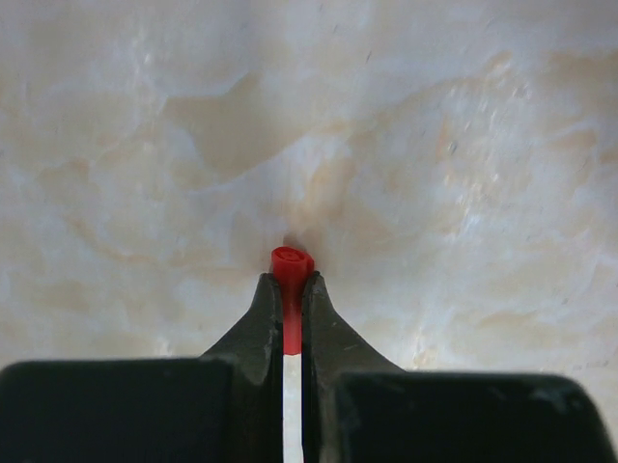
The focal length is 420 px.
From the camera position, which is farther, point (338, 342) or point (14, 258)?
point (14, 258)

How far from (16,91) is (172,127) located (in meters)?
0.05

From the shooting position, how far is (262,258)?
0.499 feet

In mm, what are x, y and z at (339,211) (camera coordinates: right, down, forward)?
(10, -7, 143)

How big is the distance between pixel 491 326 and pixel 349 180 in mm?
84

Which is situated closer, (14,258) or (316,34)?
(316,34)

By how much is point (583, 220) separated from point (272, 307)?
0.358 ft

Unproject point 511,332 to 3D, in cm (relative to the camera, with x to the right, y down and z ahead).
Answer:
(8.0, 4.0, 16.6)

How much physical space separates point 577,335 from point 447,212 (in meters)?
0.08

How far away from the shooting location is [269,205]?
142 millimetres

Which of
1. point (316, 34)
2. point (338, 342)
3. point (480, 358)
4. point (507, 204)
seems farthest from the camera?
point (480, 358)

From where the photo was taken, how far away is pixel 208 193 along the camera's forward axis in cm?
14.0

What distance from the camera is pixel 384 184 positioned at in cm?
13.8

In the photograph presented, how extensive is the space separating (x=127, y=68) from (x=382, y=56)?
0.07m

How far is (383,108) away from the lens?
0.13m

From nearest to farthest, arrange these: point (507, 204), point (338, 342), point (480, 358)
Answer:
point (338, 342), point (507, 204), point (480, 358)

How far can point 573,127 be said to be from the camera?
5.03 inches

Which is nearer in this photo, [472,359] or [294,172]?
[294,172]

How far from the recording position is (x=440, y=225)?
144mm

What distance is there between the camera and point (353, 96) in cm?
12.5

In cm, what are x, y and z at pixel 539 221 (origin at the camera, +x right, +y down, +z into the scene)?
(7.8, -0.3, 14.3)

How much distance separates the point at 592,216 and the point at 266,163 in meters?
0.11

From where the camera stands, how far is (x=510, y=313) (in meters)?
0.16
